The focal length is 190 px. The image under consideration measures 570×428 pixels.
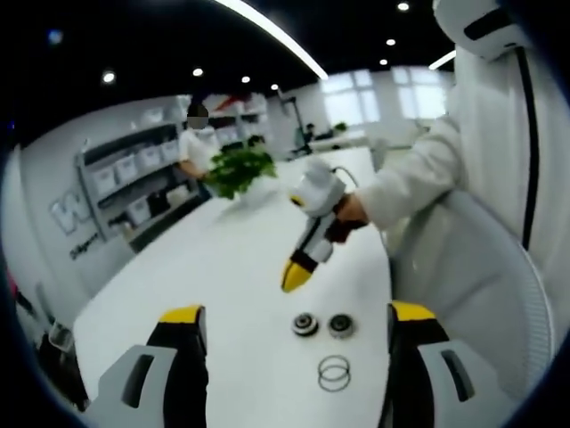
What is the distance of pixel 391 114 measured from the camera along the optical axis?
389.4 centimetres

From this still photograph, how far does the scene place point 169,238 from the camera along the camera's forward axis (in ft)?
2.849

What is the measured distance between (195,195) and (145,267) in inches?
74.41

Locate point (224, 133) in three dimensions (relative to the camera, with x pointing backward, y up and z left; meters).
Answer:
(-2.998, 1.524, 1.204)

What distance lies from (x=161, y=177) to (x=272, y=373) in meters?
3.004

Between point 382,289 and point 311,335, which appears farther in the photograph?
point 382,289

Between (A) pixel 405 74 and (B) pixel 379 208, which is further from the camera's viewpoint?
(A) pixel 405 74

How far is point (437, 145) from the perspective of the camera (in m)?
0.232

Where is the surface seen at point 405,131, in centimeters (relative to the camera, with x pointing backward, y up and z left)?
(-393.7, 227.8, -297.2)

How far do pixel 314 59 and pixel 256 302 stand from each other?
16.584ft

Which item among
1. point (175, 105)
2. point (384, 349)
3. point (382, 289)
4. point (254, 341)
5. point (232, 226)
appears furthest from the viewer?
point (175, 105)

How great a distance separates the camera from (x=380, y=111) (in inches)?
156.04

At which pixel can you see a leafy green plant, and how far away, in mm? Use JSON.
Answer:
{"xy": [236, 169], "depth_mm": 820}

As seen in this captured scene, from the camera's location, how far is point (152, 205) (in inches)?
73.92

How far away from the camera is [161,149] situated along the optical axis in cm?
178.5

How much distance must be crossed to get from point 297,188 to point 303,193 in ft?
0.036

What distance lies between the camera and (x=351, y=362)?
207mm

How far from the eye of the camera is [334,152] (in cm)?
178.8
